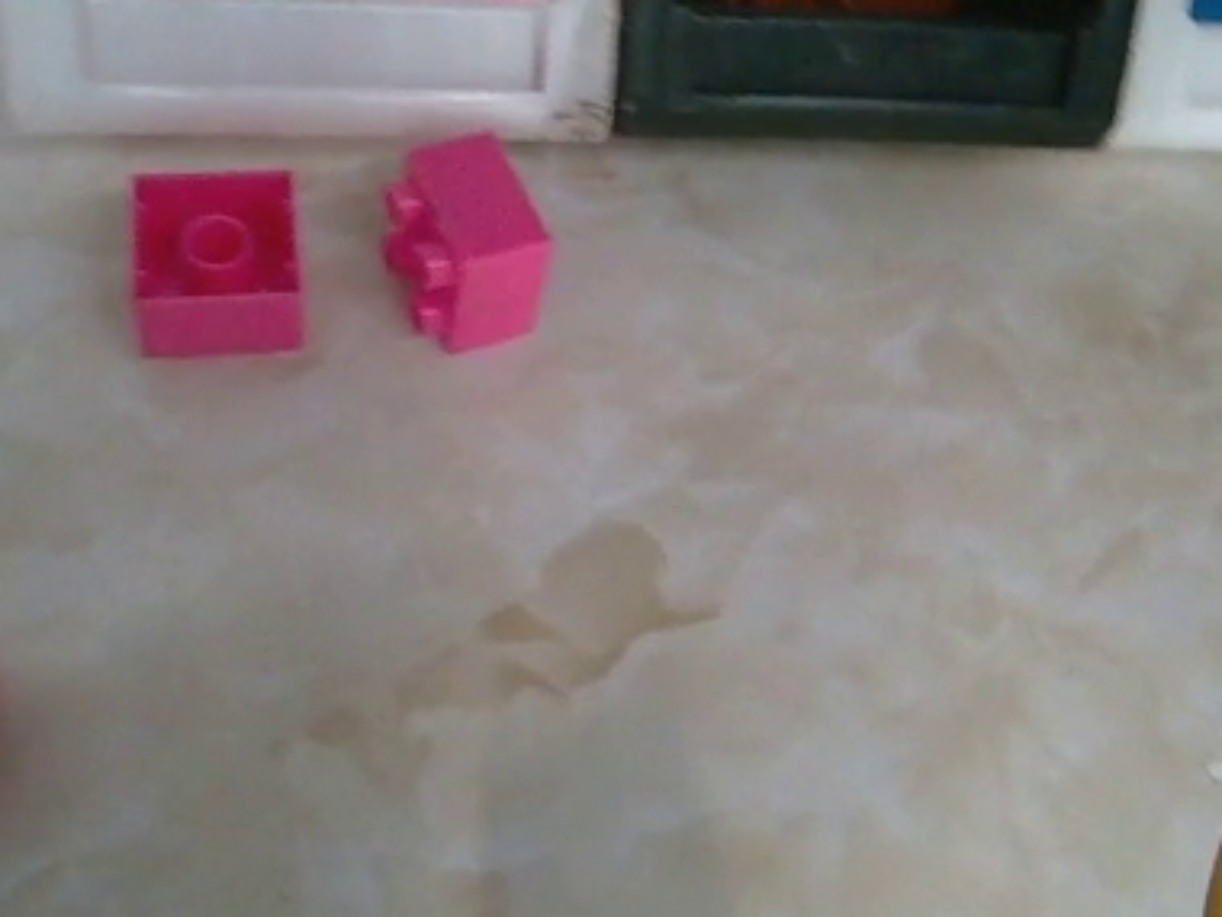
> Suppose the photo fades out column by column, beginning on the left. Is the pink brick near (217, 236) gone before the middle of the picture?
yes
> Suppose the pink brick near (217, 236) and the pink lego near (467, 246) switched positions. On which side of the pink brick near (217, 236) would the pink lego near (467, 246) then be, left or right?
left
